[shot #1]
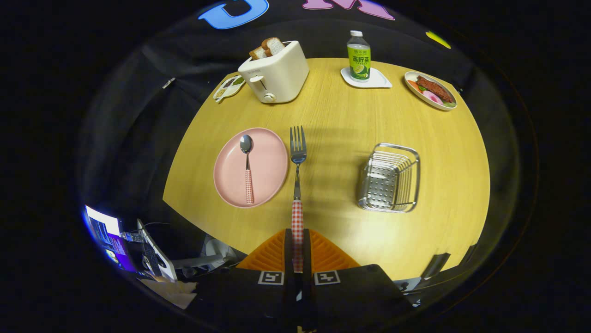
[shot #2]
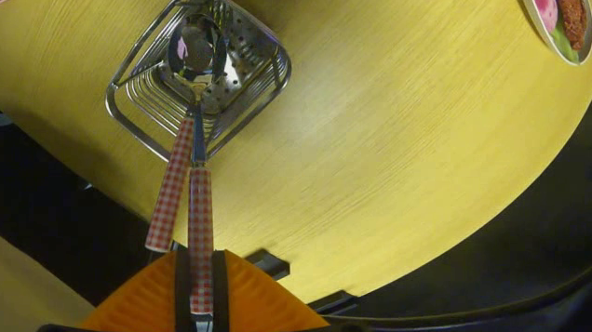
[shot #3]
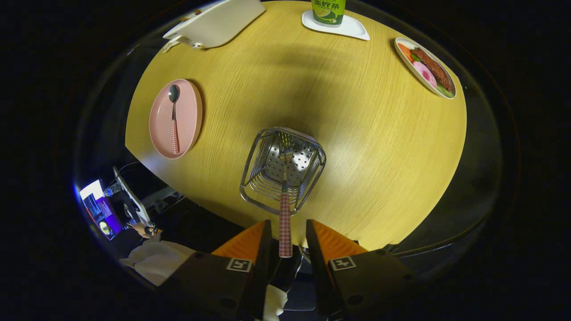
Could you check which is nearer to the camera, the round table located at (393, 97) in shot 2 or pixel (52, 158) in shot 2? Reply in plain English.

Out of the round table located at (393, 97) in shot 2 and pixel (52, 158) in shot 2, closest to the camera is the round table located at (393, 97) in shot 2.

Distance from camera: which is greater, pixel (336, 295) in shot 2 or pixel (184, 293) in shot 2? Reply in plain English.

Of pixel (336, 295) in shot 2 and pixel (184, 293) in shot 2, the more remote from the camera is pixel (336, 295) in shot 2.

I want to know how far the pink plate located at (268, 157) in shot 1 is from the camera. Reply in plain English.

Looking through the camera, the pink plate located at (268, 157) in shot 1 is about 34.9 cm away.

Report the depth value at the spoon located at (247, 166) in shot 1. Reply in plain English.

The camera is separated from the spoon located at (247, 166) in shot 1 by 35.3 cm.

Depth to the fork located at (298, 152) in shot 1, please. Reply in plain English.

The fork located at (298, 152) in shot 1 has a depth from the camera of 20.7 cm.

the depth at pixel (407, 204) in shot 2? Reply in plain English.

The distance from the camera to pixel (407, 204) in shot 2 is 34.8 cm.

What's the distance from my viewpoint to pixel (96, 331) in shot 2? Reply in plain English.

The z-distance from the camera to pixel (96, 331) in shot 2 is 5.9 cm.

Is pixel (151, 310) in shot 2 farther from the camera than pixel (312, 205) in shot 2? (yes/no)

No

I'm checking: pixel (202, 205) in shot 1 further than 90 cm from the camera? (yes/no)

No

